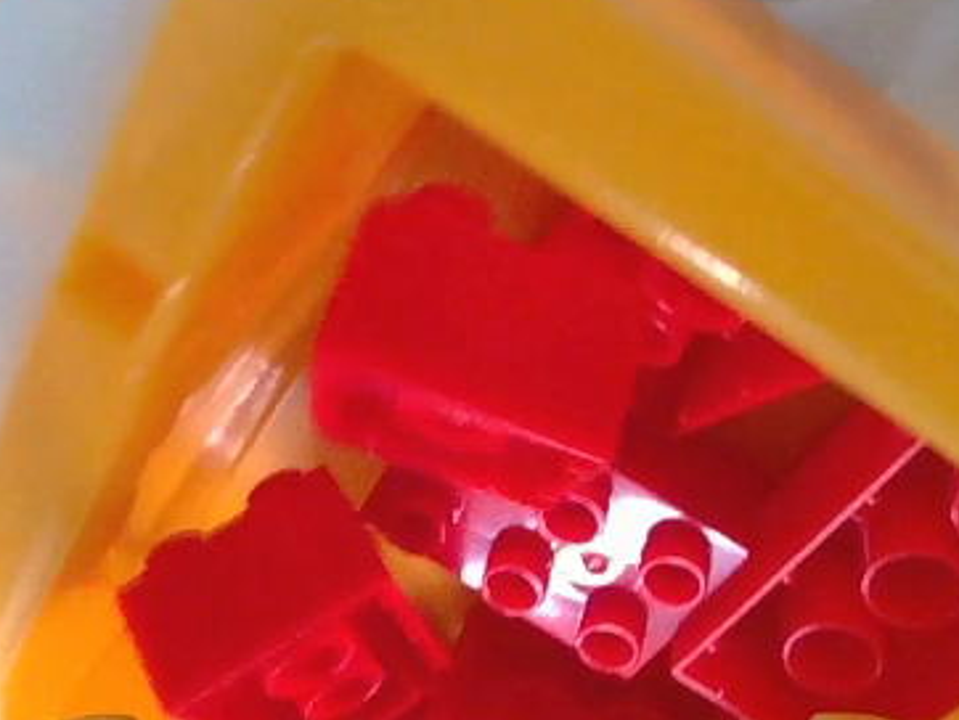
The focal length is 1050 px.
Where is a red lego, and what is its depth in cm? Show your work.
Pixel: (282, 641)
Opposite edges: (166, 707), (384, 566)
Apparent size = sqrt((384 - 166)^2 + (707 - 566)^2) = 260 px
Physical size: about 3.2 cm
Distance = focal length * physical size / apparent size = 1050 * 3.2 / 260 = 12.9 cm
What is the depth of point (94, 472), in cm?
8.5
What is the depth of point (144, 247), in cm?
7.1
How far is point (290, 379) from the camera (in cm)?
16.4
